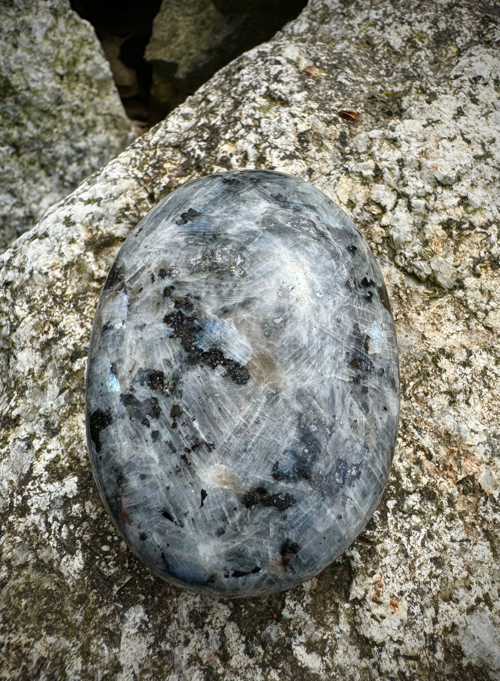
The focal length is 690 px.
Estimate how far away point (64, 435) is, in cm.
12.9
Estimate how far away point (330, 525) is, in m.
0.10
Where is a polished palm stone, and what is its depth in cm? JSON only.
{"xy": [243, 385], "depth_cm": 10.4}
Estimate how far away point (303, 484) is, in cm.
10.3
